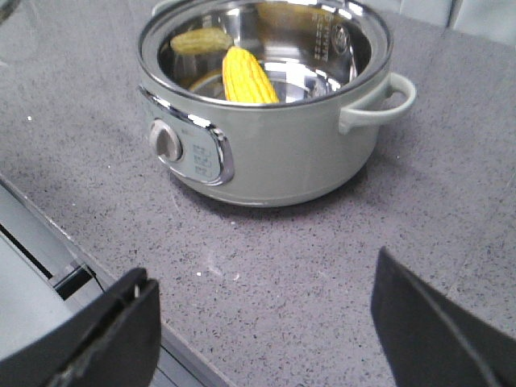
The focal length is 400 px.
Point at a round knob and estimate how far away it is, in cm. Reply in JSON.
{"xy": [165, 143], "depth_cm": 34.9}
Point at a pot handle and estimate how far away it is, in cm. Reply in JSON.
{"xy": [351, 117], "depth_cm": 31.3}
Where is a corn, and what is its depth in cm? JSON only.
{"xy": [210, 39], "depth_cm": 44.7}
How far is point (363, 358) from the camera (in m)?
0.300
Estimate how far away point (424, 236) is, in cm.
37.5
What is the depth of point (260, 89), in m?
0.382
